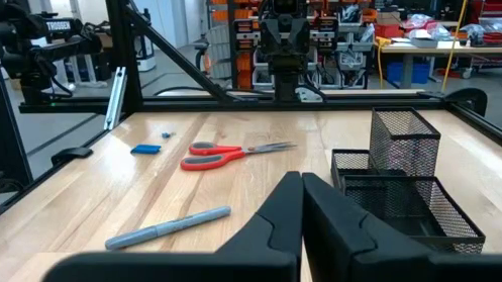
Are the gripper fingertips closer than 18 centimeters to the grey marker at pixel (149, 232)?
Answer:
Nope.
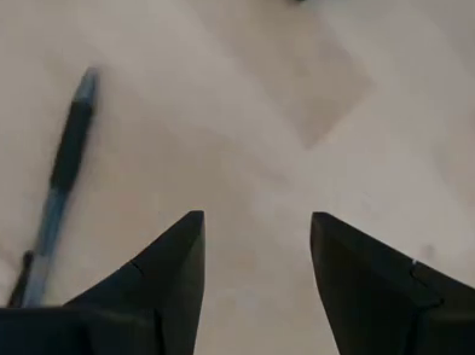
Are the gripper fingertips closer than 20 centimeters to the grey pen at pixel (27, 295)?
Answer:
Yep.
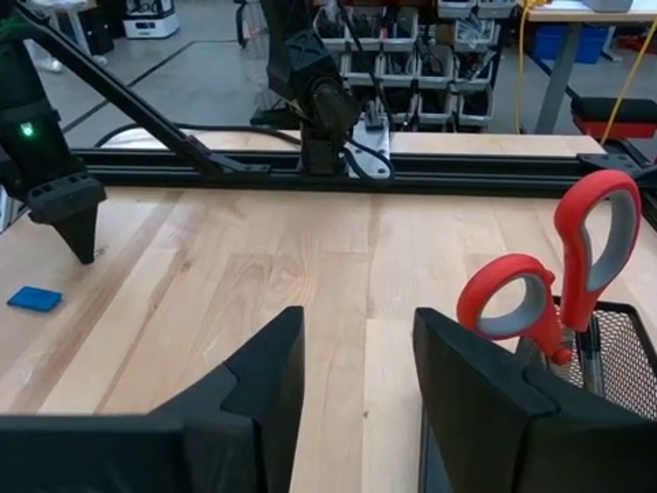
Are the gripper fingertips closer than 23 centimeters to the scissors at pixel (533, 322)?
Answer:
Yep.
